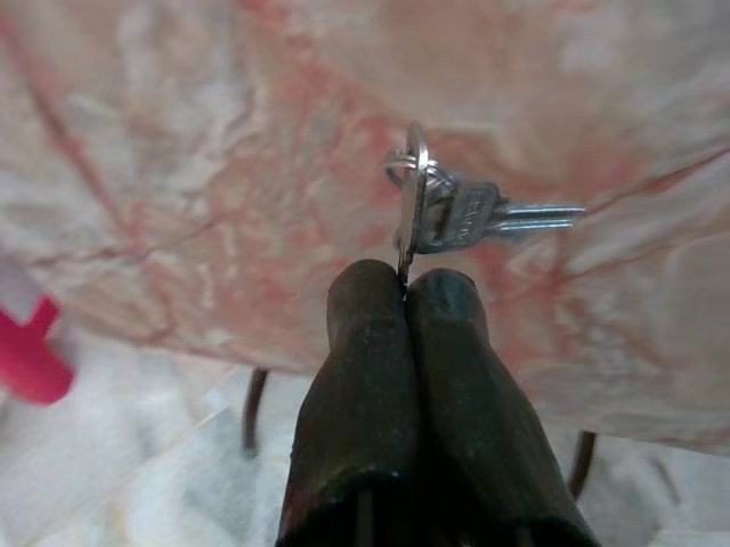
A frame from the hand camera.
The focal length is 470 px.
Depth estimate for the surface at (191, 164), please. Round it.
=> About 30 centimeters.
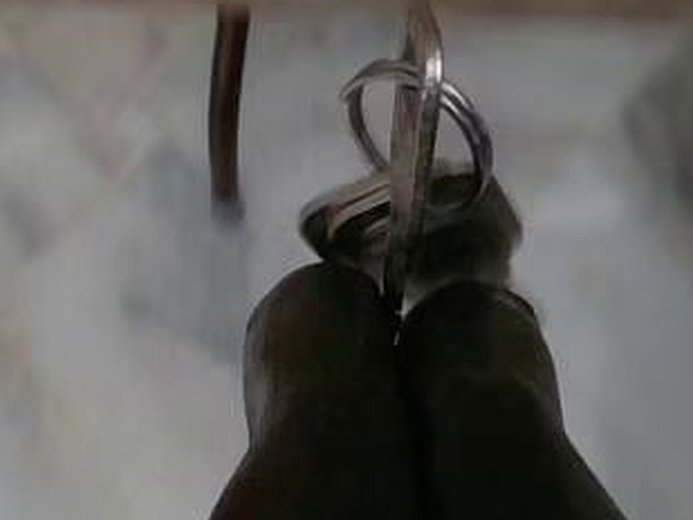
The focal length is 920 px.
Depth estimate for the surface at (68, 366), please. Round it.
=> About 71 centimeters.
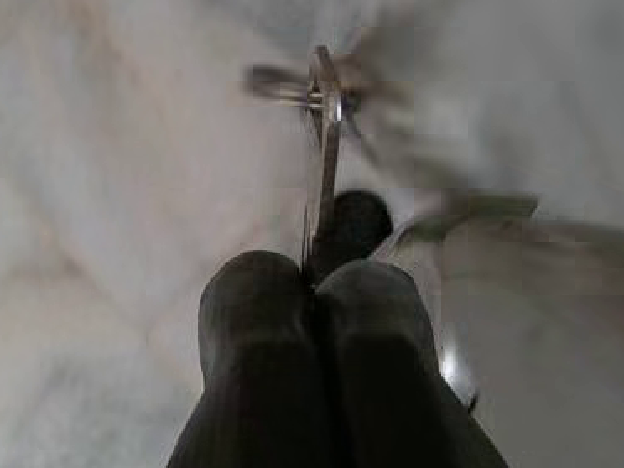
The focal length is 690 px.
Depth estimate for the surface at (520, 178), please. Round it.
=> About 63 centimeters.
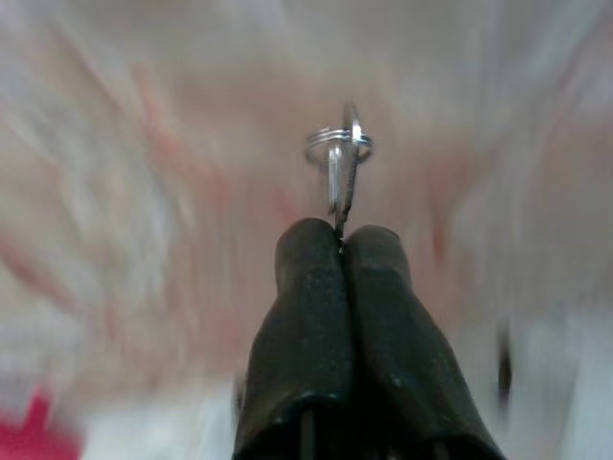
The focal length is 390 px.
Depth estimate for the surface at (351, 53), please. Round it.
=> About 20 centimeters.
